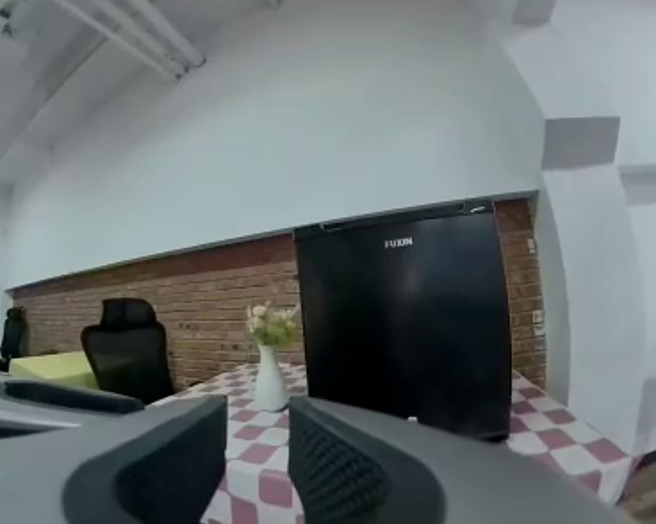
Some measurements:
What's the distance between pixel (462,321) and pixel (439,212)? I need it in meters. Roughly 0.214 meters in a straight line.
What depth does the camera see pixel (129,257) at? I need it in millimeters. Looks like 1540 millimeters.
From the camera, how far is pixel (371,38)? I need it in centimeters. Estimated at 132.7 centimeters.
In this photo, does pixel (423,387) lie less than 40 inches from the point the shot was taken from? yes
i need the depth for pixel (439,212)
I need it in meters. The camera is 0.543 meters from pixel (439,212).
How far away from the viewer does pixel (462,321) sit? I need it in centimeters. Roughly 51.1 centimeters from the viewpoint.
